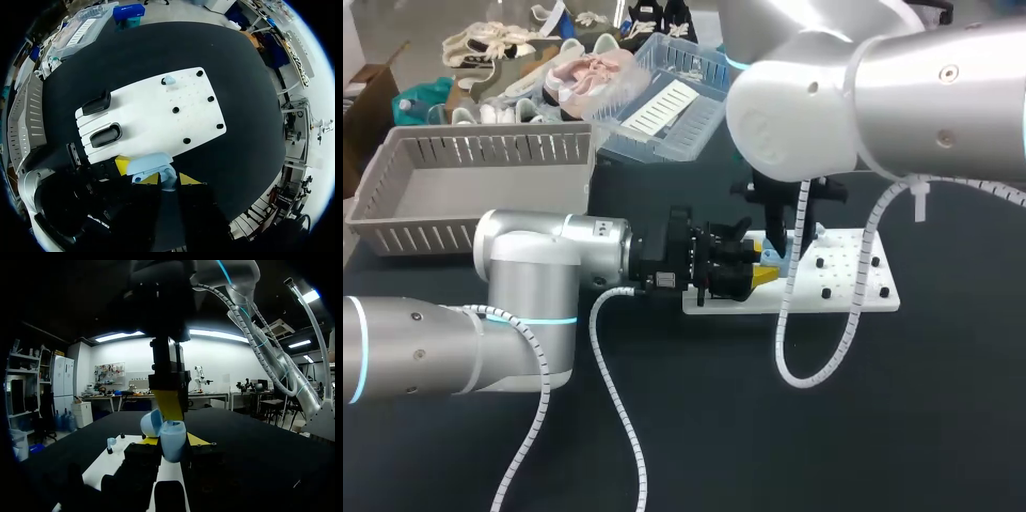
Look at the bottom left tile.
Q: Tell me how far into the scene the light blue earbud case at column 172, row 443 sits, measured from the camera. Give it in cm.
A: 9.1cm
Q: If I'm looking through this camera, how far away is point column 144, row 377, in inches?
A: 119.1in
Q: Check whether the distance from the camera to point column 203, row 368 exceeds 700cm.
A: No
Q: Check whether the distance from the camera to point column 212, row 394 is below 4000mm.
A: Yes
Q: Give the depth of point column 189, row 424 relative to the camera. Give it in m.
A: 0.405m
